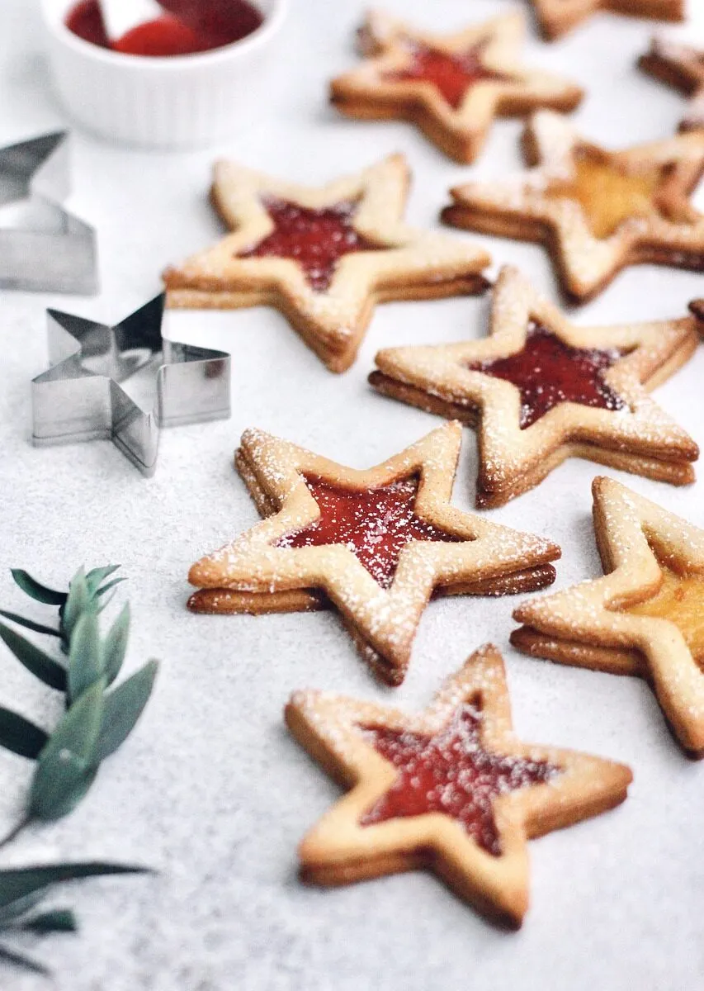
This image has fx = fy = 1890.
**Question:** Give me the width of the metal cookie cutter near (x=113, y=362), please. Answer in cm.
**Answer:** It's about 4.6 cm across.

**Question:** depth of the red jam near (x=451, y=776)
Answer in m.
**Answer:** About 0.377 m from the camera.

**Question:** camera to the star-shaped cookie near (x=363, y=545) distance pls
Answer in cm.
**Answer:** It's roughly 42.0 cm from the lens.

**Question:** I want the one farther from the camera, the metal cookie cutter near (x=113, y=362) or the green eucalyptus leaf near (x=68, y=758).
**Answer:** the metal cookie cutter

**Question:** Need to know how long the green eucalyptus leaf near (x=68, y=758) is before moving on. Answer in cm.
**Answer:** close to 3.0 cm

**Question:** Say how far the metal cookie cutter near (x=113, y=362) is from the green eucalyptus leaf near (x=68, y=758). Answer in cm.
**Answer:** Somewhere around 12.3 cm.

